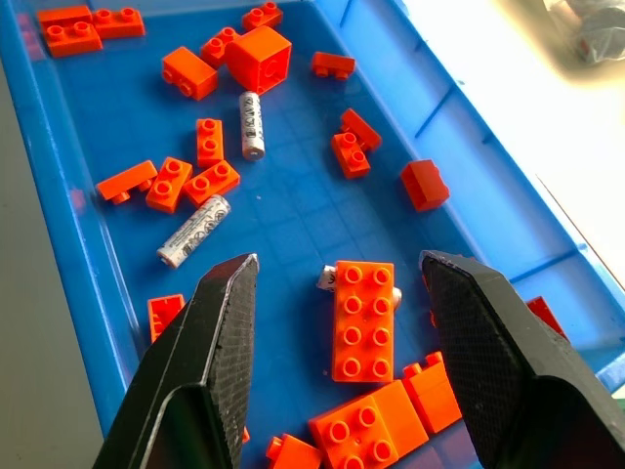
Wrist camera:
Can you tell how far point [411, 325] is from the camera (meters)? Reply in plain English. -> Somewhere near 0.211m.
How far is point [282, 263] to point [60, 204] (meters)? Reply in plain English. -> Just about 0.108m.
Looking at this photo, is point [60, 204] or point [507, 163] farther from where the picture was taken? Reply in plain English. -> Point [507, 163] is the farther one.
hey which is further back, point [170, 381] or point [558, 223]
Reply in plain English. -> The more distant is point [558, 223].
What's the depth of point [282, 263] in this frame (meters)? Reply in plain English. -> I'd estimate 0.212m.
Any idea how far point [170, 381] is from point [585, 327] (meters)? Reply in plain English. -> Around 0.216m, point to point.
I need to know: is point [585, 327] over 0.5m from the camera? True or false? -> false
Not the pixel distance, the real one: how far is point [411, 325] from point [507, 163] (meters)? Reply in plain English. -> Somewhere around 0.105m.
